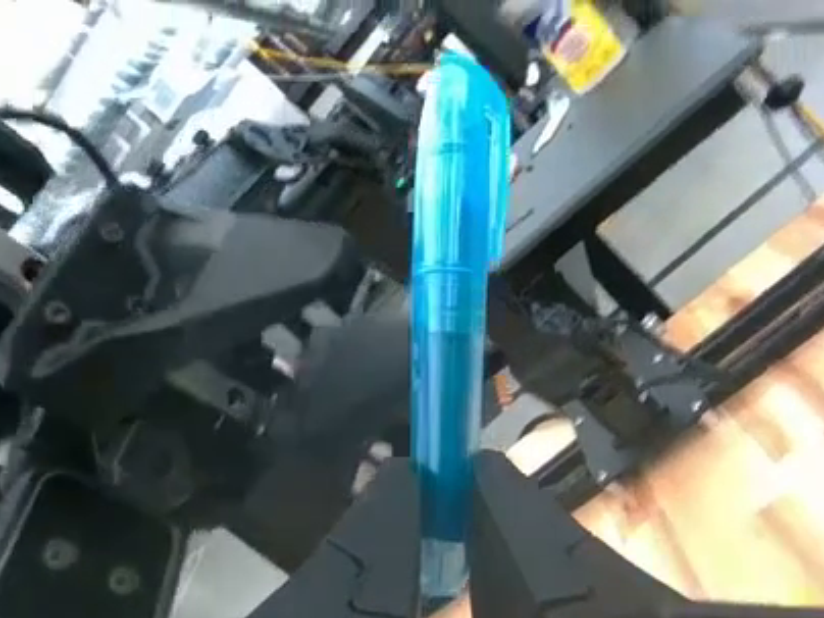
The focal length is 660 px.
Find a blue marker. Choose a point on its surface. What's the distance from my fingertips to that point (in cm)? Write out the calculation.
Where the fingertips would meet: pixel (433, 483), depth ≈ 10.9 cm
Blue marker: pixel (464, 135), depth ≈ 9.6 cm
Ahead = object depth - fingertip depth = 9.6 - 10.9 = -1.3 cm
Right of the fingertips ≈ 0.3 cm
Down from the fingertips ≈ -5.3 cm
Distance = sqrt(ahead^2 + right^2 + down^2) = sqrt((-1.3)^2 + 0.3^2 + (-5.3)^2) = 5.5 cm
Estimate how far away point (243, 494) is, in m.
0.190
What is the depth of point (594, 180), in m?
0.835
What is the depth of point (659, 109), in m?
0.816
